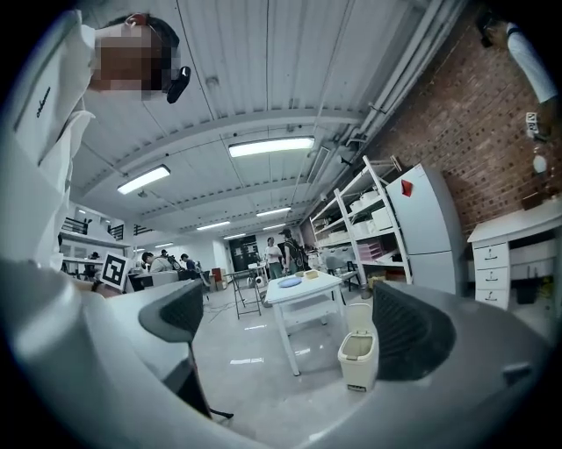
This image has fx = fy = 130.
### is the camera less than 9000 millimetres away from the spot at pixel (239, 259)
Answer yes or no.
yes

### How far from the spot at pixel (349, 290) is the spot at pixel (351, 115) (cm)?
315.2 centimetres

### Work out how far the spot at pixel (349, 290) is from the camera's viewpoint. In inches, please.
91.0 inches

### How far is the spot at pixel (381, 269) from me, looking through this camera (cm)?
217.5 centimetres

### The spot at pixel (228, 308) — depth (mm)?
2891 millimetres

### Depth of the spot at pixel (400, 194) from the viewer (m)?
1.160 metres

